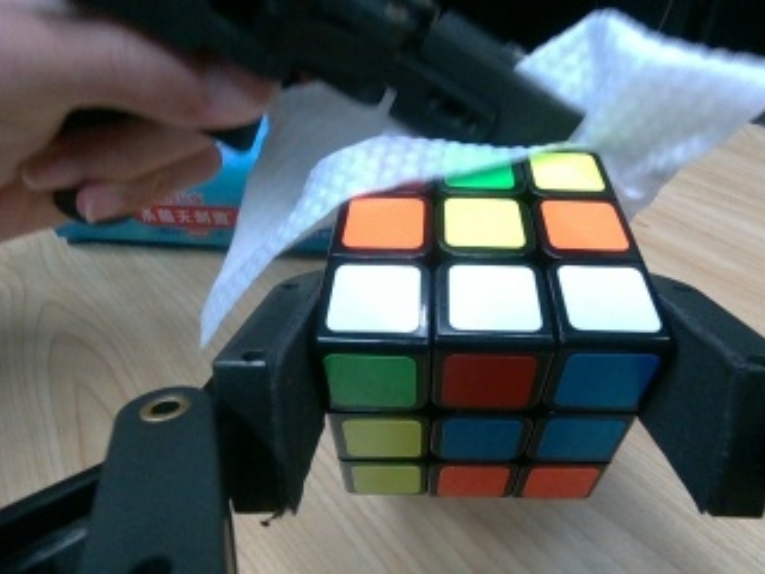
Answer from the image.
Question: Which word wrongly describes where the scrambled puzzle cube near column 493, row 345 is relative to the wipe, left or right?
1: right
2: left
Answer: 1

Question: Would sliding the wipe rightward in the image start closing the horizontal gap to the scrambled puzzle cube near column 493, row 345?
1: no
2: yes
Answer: 1

